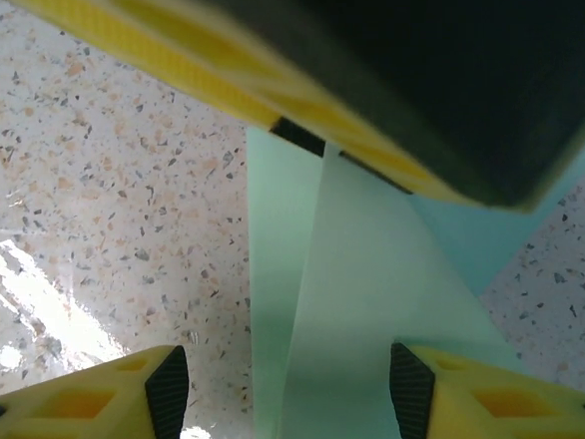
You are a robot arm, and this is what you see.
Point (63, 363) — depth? 11.8 cm
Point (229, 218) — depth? 12.7 cm
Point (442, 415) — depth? 6.6 cm
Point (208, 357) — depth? 12.2 cm
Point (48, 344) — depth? 11.8 cm
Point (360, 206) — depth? 12.5 cm
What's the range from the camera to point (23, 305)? 11.8 cm
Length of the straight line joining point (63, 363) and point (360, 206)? 10.5 cm
